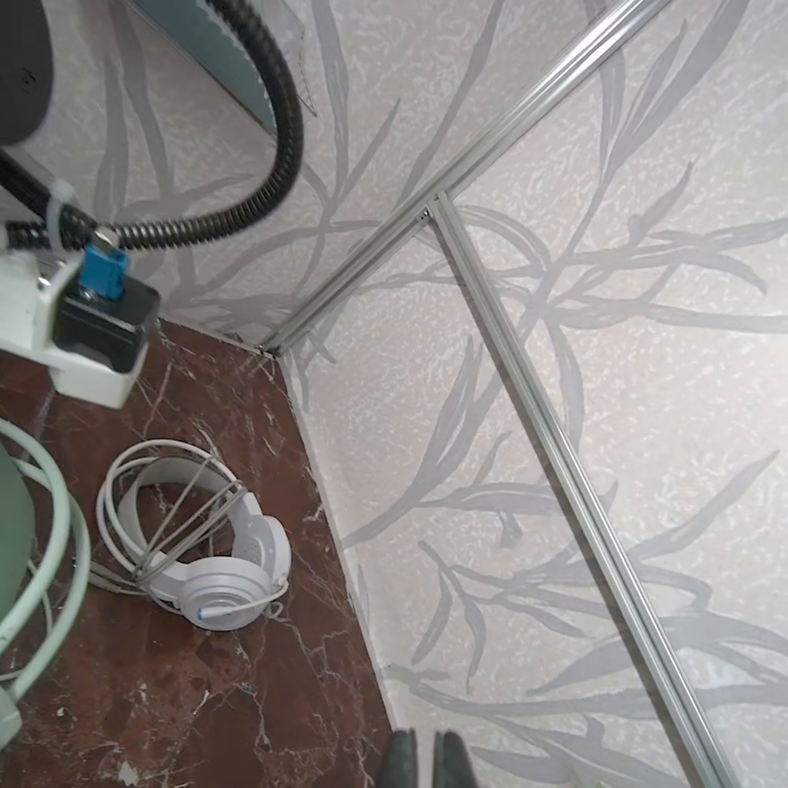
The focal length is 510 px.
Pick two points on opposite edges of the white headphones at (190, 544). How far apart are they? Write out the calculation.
Actual size ≈ 17.5 cm
Opposite edges: (165, 607), (223, 464)
Size in pixels = √((223 − 165)² + (607 − 464)²) = 154 px
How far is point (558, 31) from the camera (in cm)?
69.9
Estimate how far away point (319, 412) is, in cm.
94.1
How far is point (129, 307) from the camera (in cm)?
21.2
